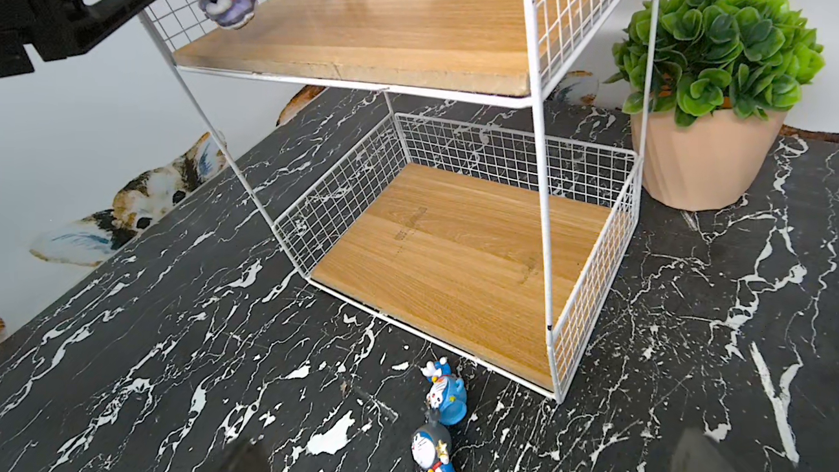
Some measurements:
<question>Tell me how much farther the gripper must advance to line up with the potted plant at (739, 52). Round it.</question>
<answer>0.27 m.</answer>
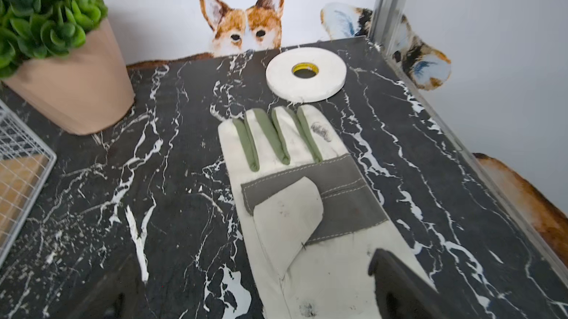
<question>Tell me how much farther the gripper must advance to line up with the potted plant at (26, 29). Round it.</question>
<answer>0.18 m.</answer>
